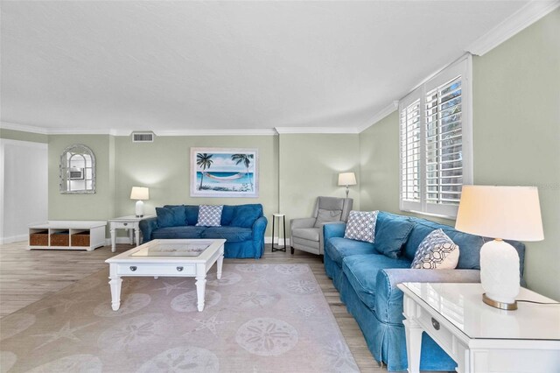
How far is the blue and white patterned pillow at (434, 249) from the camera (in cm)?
177.0
